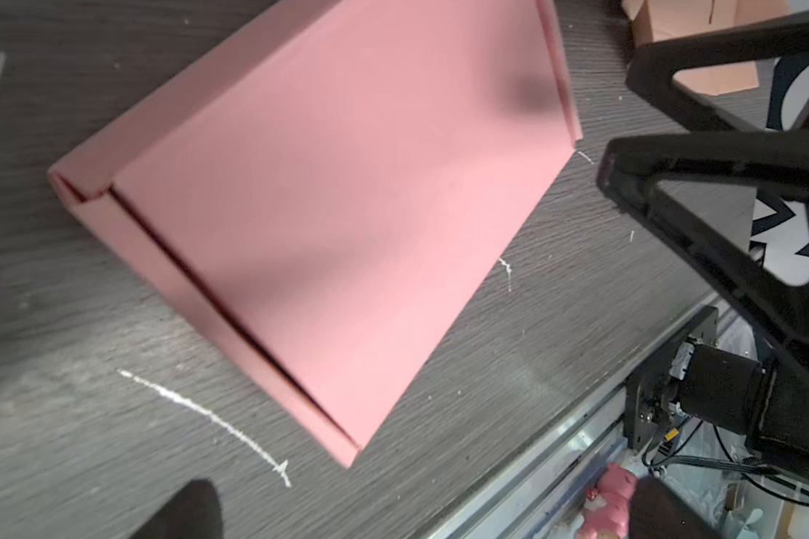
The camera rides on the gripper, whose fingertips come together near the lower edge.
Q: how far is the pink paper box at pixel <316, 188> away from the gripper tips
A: Roughly 71 mm.
